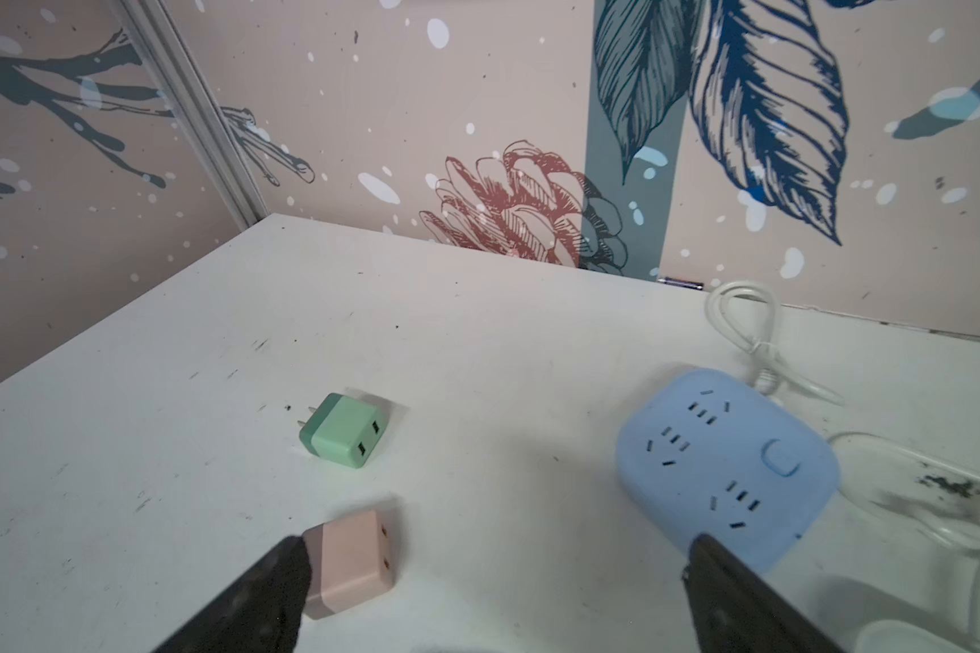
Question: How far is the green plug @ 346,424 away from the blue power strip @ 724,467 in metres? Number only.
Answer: 0.246

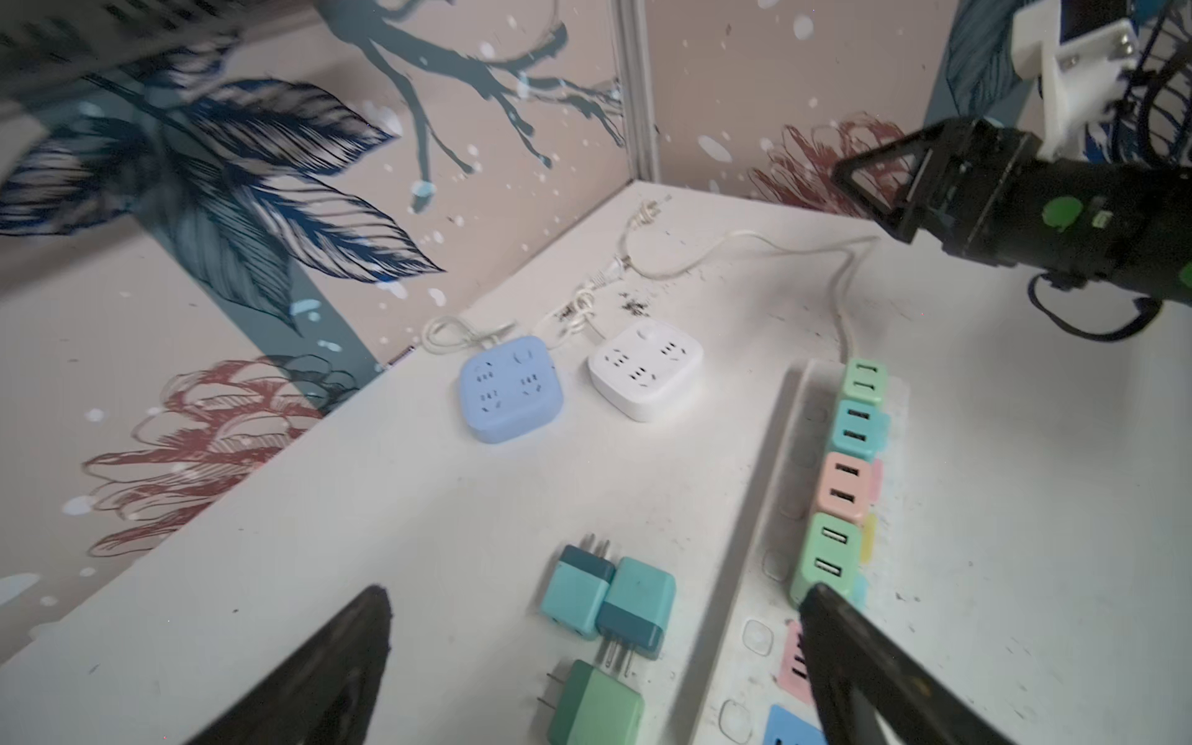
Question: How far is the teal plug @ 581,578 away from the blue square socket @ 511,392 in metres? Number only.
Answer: 0.187

